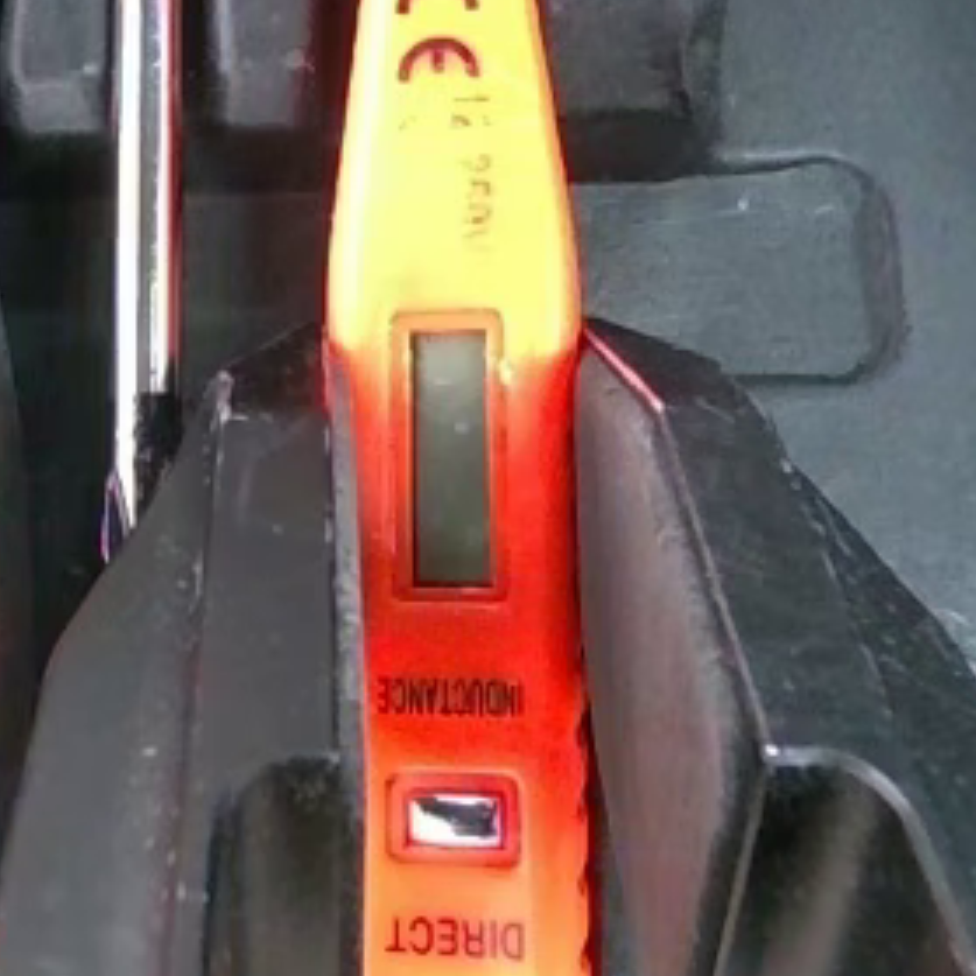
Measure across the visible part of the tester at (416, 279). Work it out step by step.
True size ≈ 1.7 cm
Edges: (328, 281), (580, 277)
Apparent size = √((580 - 328)² + (281 - 277)²) = 252 px
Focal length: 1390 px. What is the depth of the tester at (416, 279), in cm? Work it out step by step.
Distance = focal length × true size / apparent size = 1390 × 1.7 / 252 = 9.4 cm
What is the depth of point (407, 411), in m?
0.090
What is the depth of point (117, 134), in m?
0.102
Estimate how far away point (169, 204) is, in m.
0.100
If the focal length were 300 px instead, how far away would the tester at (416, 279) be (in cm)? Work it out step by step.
Distance = focal length × true size / apparent size = 300 × 1.7 / 252 = 2.0 cm
